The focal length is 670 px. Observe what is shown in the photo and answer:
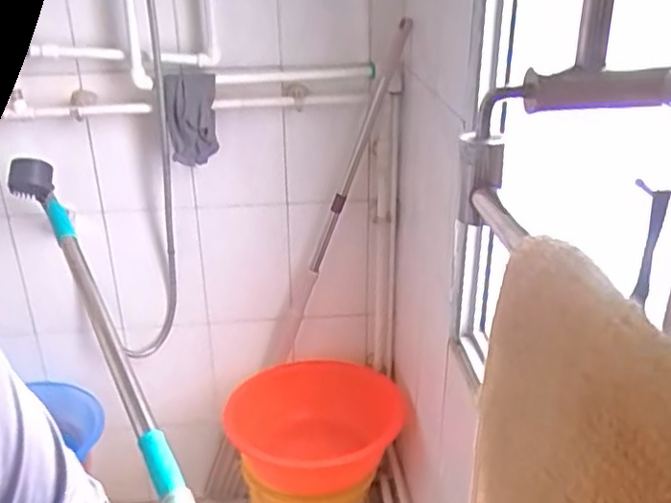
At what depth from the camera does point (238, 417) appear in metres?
1.530

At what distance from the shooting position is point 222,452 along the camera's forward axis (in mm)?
1559

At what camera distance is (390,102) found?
1.248 m

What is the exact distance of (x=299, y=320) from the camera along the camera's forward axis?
151.6 centimetres

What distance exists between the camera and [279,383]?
152.8cm

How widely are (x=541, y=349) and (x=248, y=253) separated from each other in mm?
1233

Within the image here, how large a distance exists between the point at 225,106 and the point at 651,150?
0.990 metres

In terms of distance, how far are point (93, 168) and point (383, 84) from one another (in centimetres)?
61.7

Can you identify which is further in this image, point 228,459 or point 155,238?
point 228,459

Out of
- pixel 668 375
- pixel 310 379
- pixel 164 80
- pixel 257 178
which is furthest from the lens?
pixel 310 379

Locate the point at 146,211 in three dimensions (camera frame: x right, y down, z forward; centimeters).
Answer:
(-39.7, -8.4, 141.5)

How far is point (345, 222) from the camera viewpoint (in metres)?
1.425

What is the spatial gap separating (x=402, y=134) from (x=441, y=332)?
0.509m

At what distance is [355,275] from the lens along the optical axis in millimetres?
1483

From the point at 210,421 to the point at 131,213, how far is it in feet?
1.643

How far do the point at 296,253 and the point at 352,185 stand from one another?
191 millimetres

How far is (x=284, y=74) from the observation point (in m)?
1.232

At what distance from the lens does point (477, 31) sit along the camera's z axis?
809 mm

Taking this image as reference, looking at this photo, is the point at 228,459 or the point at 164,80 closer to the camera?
the point at 164,80

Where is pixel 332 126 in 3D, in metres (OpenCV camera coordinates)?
(-0.005, -0.231, 1.246)

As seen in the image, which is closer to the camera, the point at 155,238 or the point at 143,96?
the point at 143,96

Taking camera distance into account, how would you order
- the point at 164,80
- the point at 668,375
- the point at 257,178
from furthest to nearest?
the point at 257,178, the point at 164,80, the point at 668,375

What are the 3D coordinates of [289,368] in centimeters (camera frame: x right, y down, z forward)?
(-10.5, 26.5, 153.1)
